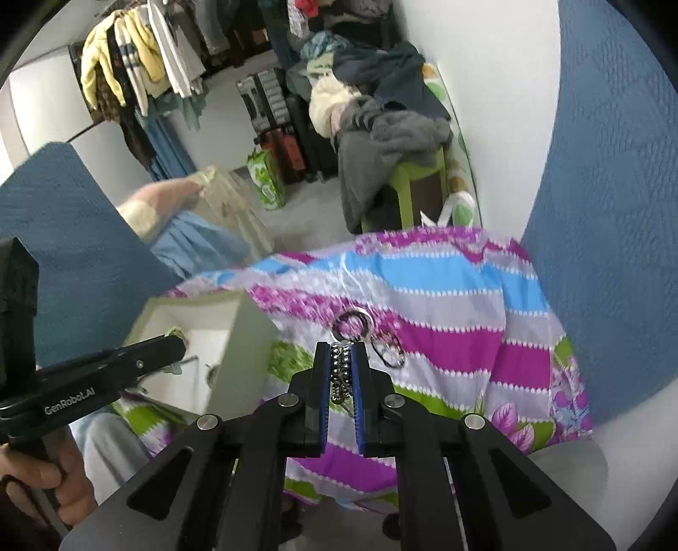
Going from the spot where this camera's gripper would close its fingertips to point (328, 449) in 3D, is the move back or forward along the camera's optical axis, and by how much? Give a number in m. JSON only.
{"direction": "forward", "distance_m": 0.138}

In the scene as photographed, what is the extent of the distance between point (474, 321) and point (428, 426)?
1.000 ft

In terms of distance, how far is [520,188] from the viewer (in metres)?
0.456

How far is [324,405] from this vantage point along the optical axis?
0.079 metres

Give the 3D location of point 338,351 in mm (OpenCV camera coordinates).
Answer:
(1, 31, 117)

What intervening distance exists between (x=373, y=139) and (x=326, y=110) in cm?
53.7

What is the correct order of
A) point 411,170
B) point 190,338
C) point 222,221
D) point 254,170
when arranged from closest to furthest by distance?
point 190,338 < point 411,170 < point 222,221 < point 254,170

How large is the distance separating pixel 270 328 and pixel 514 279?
0.386 meters

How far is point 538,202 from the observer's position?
0.308 meters

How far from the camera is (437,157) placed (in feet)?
2.172

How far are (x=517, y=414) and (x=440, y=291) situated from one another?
21.5 cm

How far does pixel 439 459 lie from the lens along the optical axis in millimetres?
52

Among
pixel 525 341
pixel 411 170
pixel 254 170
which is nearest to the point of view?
pixel 525 341

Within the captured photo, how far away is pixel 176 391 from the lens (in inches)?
14.80

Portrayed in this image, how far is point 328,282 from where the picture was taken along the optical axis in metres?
0.441

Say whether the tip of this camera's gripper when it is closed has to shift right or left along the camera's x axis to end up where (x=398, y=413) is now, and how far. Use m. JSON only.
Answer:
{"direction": "right", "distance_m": 0.018}

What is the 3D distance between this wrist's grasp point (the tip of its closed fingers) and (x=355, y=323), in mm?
262

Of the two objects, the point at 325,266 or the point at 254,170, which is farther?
the point at 254,170

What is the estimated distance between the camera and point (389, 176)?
0.666 m

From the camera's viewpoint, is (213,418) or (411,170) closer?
(213,418)

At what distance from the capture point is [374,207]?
887mm

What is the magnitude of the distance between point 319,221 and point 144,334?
3.606ft

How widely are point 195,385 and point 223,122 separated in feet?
7.373

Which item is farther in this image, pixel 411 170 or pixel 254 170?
pixel 254 170

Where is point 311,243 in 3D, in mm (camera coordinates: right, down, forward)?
(-121, -188, 1239)

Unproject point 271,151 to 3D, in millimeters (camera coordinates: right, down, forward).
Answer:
(-403, -818, 1434)

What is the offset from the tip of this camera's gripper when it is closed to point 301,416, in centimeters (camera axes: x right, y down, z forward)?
(-1.2, 0.6, -5.4)
